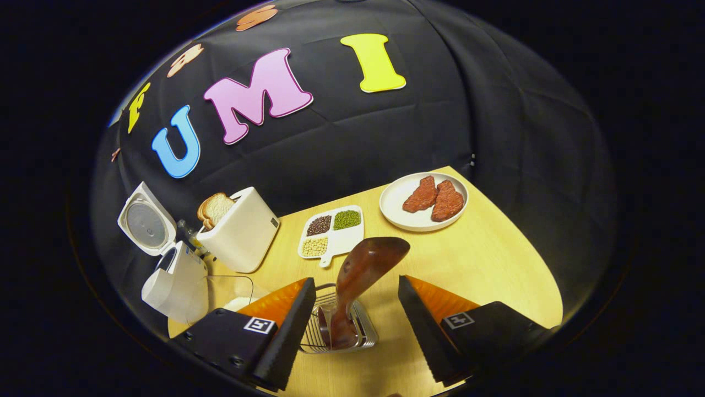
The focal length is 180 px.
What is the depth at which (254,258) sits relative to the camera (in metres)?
0.360

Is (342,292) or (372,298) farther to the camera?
(372,298)

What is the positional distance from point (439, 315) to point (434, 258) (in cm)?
20.0

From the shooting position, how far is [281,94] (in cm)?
41.0

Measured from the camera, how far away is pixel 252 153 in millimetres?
501

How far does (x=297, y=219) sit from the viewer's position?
495 millimetres

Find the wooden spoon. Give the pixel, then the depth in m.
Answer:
[357, 276], 0.096 m

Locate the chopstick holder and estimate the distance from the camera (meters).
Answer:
(339, 331), 0.117 meters

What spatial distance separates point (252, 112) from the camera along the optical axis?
1.393 feet

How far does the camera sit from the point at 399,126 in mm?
521

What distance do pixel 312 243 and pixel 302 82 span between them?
20.61 inches

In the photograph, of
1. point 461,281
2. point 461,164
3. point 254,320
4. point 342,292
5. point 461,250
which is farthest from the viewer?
point 461,164

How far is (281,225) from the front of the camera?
1.633 ft

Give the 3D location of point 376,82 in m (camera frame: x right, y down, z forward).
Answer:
(0.073, -0.432, 0.429)

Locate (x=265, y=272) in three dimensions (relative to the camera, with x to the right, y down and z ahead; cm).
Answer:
(-20.8, 18.4, 34.9)

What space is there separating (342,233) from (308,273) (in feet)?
0.391

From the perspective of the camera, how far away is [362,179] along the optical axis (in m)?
0.611

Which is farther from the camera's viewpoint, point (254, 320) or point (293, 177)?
point (293, 177)

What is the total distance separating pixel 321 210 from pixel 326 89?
0.421 metres
